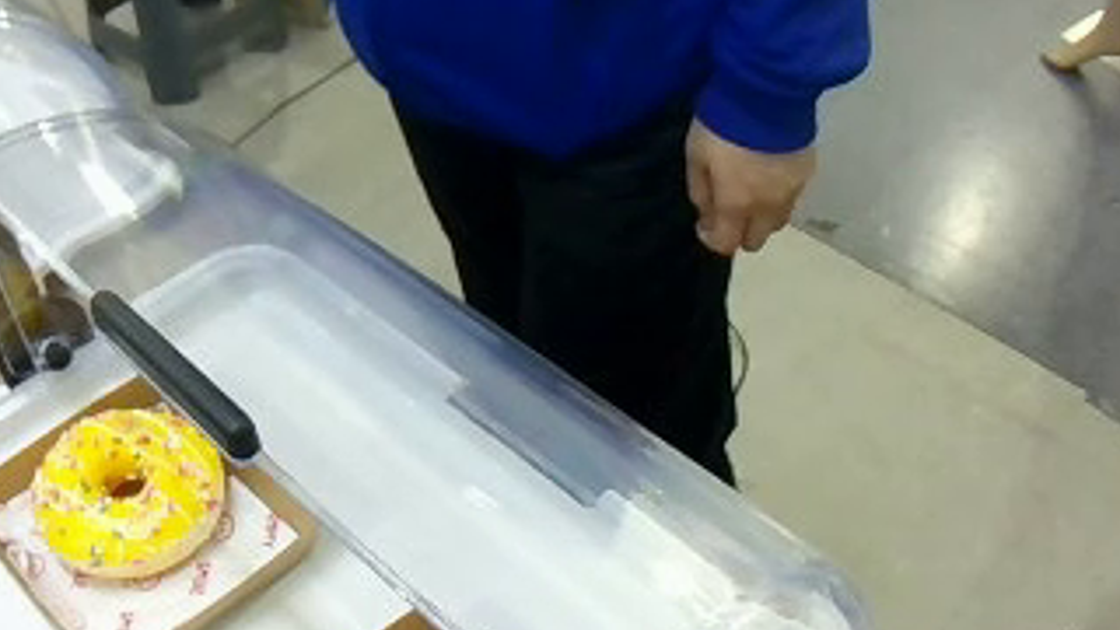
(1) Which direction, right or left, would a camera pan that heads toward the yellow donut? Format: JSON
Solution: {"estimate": "left"}
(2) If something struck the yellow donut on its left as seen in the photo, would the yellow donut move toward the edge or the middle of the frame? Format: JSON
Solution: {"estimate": "the middle"}
